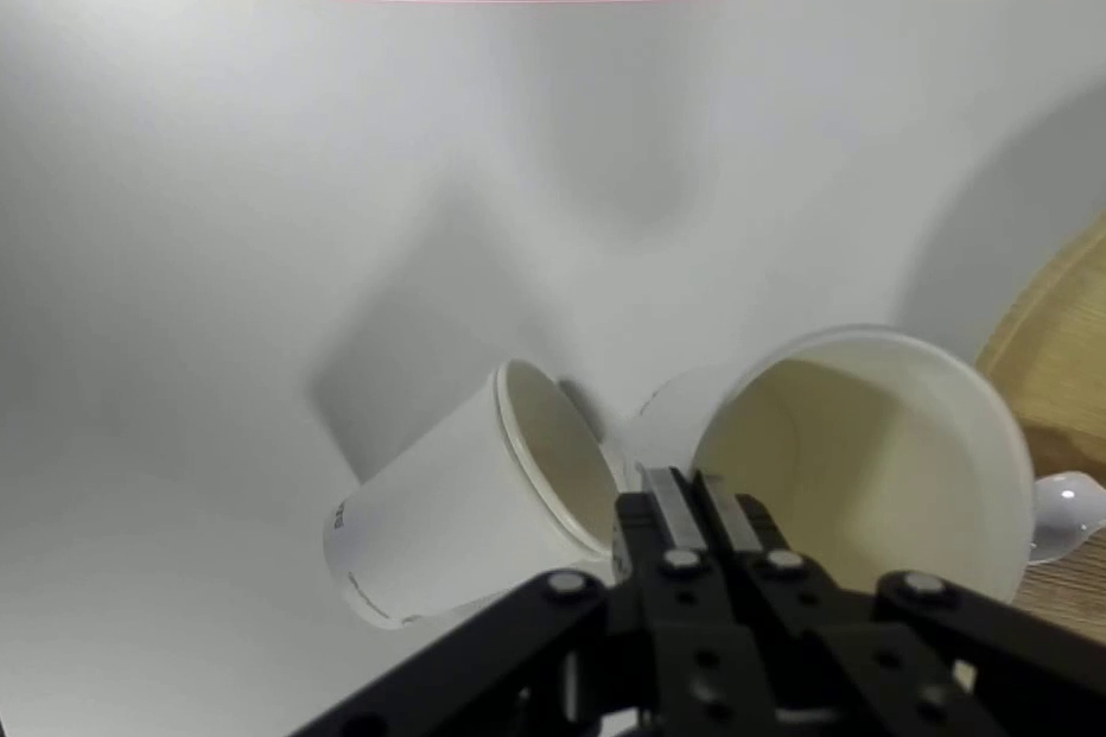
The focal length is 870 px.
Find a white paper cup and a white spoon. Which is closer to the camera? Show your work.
White paper cup: at (482, 512), depth ≈ 25.9 cm
White spoon: at (1078, 508), depth ≈ 32.6 cm
Comparison: 25.9 < 32.6
Closer to the camera: white paper cup
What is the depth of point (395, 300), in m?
0.338
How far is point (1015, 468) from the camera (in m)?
0.193
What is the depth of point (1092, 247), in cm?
30.9
